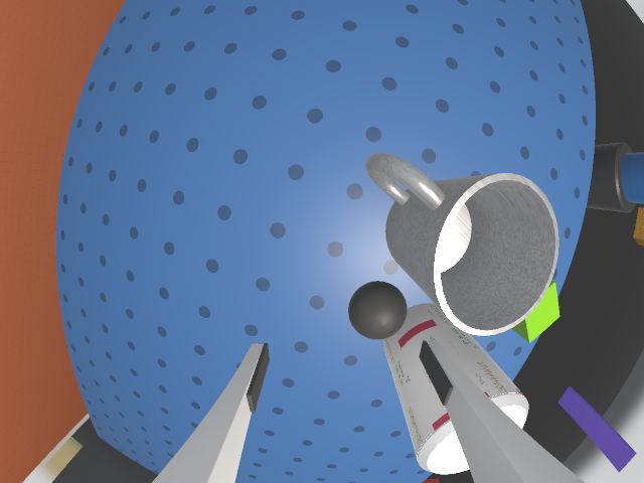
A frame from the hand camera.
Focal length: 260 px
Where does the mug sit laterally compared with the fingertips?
10.7 centimeters to the right
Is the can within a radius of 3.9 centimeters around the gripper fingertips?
no
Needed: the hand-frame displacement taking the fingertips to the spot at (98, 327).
29.1 centimeters to the left, 8.7 centimeters down, 10.4 centimeters forward
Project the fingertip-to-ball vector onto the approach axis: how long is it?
5.7 centimeters
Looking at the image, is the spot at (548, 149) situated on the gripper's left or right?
right
